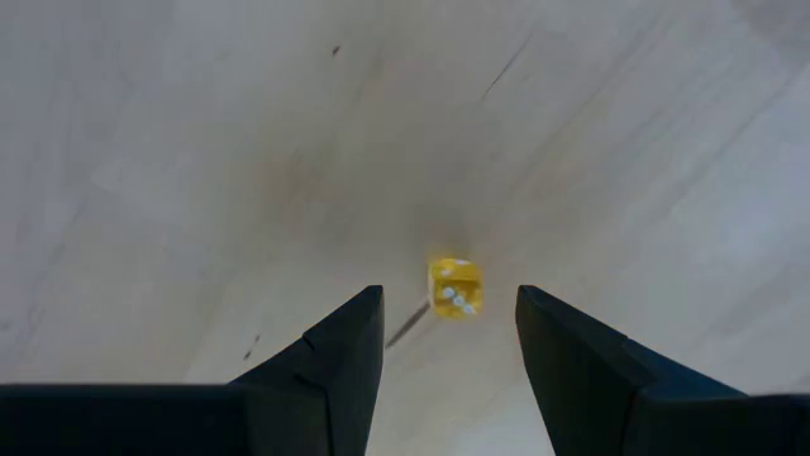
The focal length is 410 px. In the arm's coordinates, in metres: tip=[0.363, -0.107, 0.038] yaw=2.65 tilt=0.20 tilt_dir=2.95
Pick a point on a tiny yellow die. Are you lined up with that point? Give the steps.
Tiny yellow die: pixel (452, 285)
Going straight down, the gripper lands at: (418, 256)
Offset right in the picture ≈ 0.008 m
Offset up in the picture ≈ -0.004 m
Picture right, in the arm's axes = (cos(yaw), sin(yaw)) = (cos(2.65), sin(2.65)) = (-0.882, 0.472)
Picture up, in the arm's axes = (-sin(yaw), cos(yaw)) = (-0.472, -0.882)
Move = offset right × picture right + offset up × picture up = 0.008 × (-0.882, 0.472) + (-0.004) × (-0.472, -0.882) = (-0.005, 0.007) m
Goal = tip + move = (0.363, -0.107) + (-0.005, 0.007) = (0.358, -0.100) m
Length of the move = √((-0.005)² + 0.007²) = 0.009 m
Lined up (within 0.02 m)? 0.009 < 0.02, so yes
